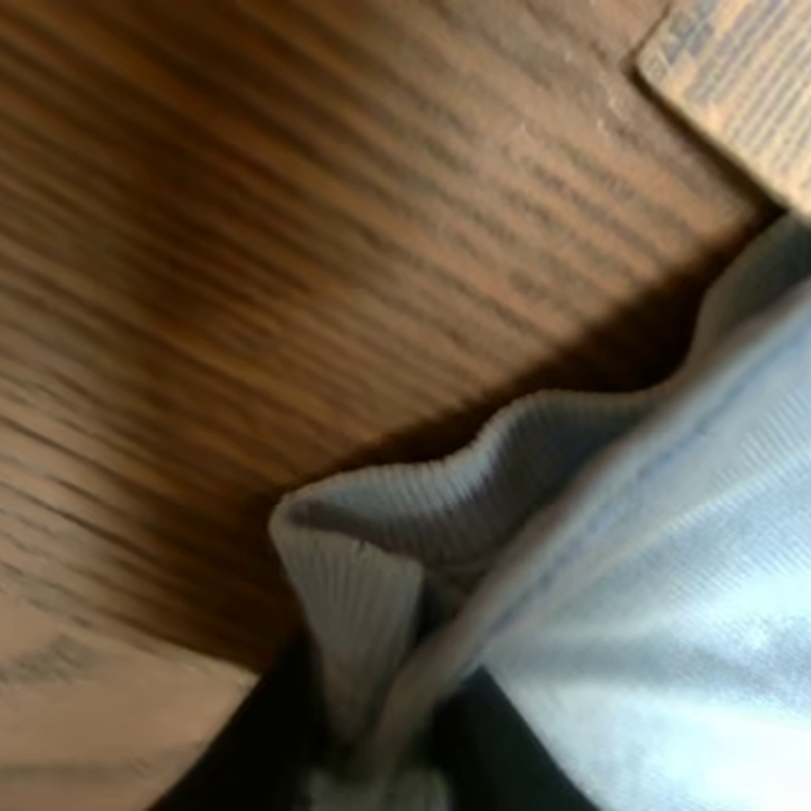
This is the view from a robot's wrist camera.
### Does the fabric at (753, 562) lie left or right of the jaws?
right

